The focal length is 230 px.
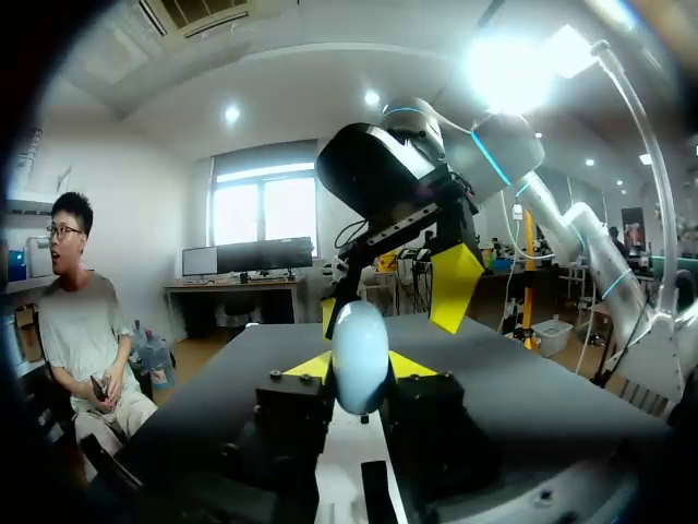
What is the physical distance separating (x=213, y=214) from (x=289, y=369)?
3.095 m

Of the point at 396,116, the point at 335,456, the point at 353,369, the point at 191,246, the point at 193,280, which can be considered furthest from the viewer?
the point at 191,246

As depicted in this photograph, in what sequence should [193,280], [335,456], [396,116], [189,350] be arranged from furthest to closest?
1. [193,280]
2. [189,350]
3. [396,116]
4. [335,456]

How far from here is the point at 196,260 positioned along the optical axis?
7.427ft

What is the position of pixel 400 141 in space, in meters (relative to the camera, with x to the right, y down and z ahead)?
(0.042, -0.126, 0.204)

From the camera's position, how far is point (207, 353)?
6.273 ft

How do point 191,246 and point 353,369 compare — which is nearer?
point 353,369

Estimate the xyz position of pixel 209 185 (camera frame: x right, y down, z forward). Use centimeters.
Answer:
(-208.5, -114.5, 257.0)

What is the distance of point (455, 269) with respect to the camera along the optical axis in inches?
3.97

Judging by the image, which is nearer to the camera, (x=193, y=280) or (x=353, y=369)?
(x=353, y=369)

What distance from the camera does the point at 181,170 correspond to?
2.196 metres

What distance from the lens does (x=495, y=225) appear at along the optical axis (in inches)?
106.79

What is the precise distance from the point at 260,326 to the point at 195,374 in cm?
33.1

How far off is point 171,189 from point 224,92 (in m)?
1.451

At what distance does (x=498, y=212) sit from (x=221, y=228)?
3809 millimetres

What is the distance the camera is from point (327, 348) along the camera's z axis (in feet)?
1.608

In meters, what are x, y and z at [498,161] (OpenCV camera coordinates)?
(0.184, -0.139, 0.238)

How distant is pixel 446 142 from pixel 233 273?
2567 millimetres

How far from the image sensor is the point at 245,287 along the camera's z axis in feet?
6.542

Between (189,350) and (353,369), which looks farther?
(189,350)

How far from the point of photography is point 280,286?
2033 mm

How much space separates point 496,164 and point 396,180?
184 millimetres

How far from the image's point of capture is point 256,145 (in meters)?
2.539
